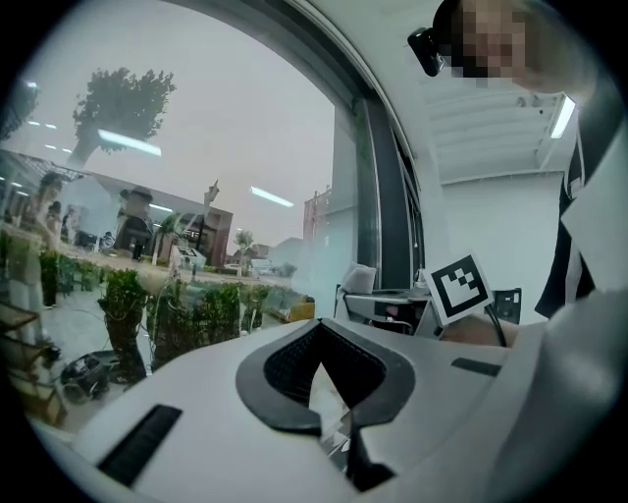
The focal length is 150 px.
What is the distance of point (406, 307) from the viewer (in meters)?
0.157

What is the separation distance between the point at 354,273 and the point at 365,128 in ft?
3.205

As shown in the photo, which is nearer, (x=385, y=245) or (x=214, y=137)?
(x=214, y=137)

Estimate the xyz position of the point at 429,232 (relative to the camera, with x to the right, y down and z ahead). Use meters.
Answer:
(1.068, -0.156, 1.182)

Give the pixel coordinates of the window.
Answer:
(196, 147)

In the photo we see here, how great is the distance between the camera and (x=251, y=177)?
1.547 ft

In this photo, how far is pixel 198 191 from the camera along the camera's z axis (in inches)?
14.22

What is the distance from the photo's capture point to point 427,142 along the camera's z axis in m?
1.159

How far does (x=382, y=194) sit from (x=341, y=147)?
1.319ft

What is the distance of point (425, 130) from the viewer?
103.7 centimetres

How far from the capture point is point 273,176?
0.524 m

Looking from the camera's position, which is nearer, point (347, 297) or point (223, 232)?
point (347, 297)

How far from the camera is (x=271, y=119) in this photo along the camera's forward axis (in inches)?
19.99

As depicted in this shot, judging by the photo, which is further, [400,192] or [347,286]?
[400,192]

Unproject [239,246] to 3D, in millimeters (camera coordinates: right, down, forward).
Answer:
(-230, -9, 423)

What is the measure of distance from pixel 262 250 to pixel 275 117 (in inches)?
23.35

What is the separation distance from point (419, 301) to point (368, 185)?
0.667 meters

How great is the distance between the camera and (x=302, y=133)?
614 mm
